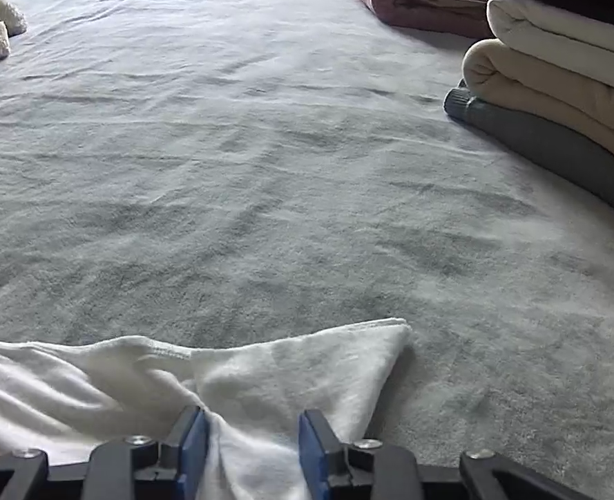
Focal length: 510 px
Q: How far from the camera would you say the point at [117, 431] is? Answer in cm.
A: It's about 14.3 centimeters away.
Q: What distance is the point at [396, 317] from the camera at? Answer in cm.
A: 22.1 centimeters, roughly.
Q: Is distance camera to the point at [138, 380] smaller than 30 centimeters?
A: yep
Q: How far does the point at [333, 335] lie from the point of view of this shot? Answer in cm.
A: I'd say 19.8 centimeters.
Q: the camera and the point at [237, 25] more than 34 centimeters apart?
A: yep
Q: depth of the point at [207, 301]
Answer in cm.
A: The camera is 21.3 centimeters from the point at [207, 301].
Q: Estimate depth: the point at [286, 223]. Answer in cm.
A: Close to 27.3 centimeters.
